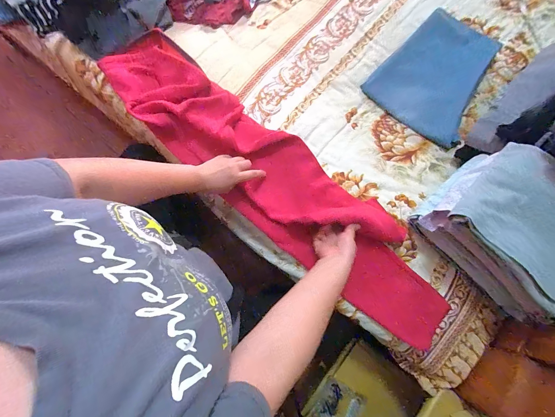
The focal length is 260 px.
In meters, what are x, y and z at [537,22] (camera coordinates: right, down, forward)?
(0.728, -0.522, 0.736)

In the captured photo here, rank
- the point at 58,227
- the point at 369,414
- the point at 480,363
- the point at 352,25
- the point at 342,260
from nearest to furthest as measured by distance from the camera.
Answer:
the point at 58,227 < the point at 342,260 < the point at 480,363 < the point at 369,414 < the point at 352,25

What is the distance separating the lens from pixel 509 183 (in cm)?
44.4

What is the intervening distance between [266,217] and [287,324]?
0.274 meters

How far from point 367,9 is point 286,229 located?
26.17 inches

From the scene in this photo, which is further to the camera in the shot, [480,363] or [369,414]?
[369,414]

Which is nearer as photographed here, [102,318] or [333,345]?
[102,318]

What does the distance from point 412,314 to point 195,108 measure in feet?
2.048

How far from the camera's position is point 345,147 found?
64.2 cm

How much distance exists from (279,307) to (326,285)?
79mm

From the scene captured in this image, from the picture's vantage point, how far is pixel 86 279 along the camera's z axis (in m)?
0.225

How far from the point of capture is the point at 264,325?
36.6 centimetres

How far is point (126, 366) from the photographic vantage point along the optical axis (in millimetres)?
199

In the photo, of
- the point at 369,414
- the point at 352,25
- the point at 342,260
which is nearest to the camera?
the point at 342,260

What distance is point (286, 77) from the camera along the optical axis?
0.679m

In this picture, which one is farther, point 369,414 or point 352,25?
point 352,25

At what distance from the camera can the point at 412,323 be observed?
1.706 ft

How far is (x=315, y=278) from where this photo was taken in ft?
1.375

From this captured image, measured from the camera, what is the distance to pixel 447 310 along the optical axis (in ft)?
1.727

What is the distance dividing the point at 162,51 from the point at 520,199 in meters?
0.796

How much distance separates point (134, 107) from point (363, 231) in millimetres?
569

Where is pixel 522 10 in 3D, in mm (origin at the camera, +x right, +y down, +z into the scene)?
(697, -562, 748)

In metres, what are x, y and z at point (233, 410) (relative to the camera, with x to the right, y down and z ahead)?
(-0.043, 0.196, 0.255)
